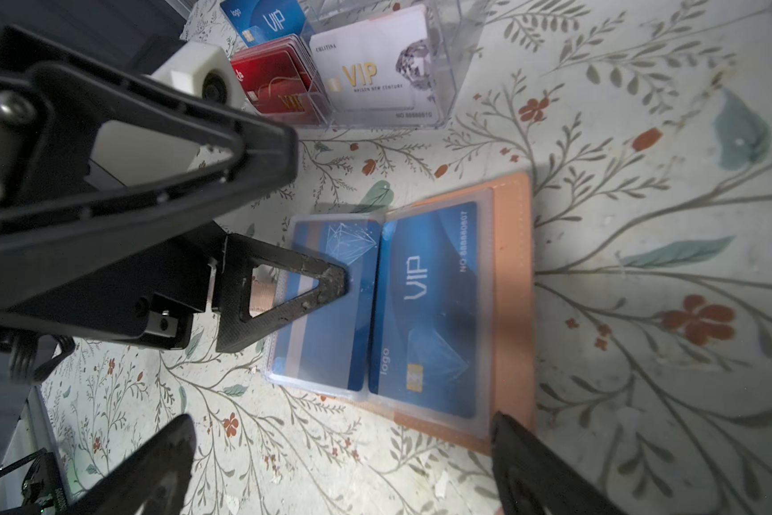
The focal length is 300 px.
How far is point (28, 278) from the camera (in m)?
0.067
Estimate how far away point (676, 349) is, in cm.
10.3
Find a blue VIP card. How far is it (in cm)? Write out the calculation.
Position in the image: (426, 305)
Opposite edges: (375, 307), (478, 310)
Size in pixels = √((478 - 375)² + (310 - 307)²) = 103 px
Actual size ≈ 5.1 cm
Depth = focal length × actual size / size in pixels = 300 × 5.1 / 103 = 14.9 cm
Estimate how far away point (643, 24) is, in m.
0.134
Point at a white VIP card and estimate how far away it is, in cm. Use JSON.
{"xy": [373, 56], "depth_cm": 17.5}
